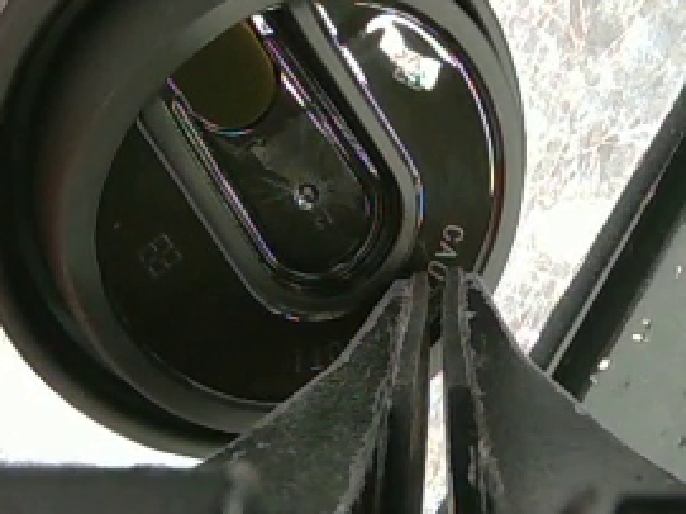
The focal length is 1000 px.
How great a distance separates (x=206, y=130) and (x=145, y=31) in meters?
0.017

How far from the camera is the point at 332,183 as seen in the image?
14.4cm

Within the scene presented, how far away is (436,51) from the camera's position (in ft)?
0.465

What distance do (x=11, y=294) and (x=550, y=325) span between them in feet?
0.636

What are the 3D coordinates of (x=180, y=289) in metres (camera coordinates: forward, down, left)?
(0.138, 0.004, 0.022)

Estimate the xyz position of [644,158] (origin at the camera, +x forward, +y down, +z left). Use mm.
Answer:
(298, -30, -93)

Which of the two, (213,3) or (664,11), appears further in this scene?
(664,11)

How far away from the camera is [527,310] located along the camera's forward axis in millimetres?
292

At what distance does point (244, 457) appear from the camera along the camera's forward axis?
0.280ft

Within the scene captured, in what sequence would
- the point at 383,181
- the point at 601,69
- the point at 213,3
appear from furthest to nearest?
the point at 601,69 > the point at 383,181 > the point at 213,3

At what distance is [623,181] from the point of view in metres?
0.296

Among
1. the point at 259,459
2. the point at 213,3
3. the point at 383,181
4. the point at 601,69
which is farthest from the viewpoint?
the point at 601,69

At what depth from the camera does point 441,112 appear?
14.6 centimetres

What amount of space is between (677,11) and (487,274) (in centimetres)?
17.3

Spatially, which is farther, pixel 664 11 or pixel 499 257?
pixel 664 11

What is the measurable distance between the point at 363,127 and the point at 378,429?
57 millimetres

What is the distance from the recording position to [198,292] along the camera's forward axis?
0.457 feet

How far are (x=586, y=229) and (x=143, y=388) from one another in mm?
188

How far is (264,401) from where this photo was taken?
146mm

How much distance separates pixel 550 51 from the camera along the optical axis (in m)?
0.275

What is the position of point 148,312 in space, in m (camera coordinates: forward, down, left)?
(0.137, 0.007, 0.026)

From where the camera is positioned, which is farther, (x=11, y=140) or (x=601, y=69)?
(x=601, y=69)

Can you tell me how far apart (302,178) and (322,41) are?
2.0cm
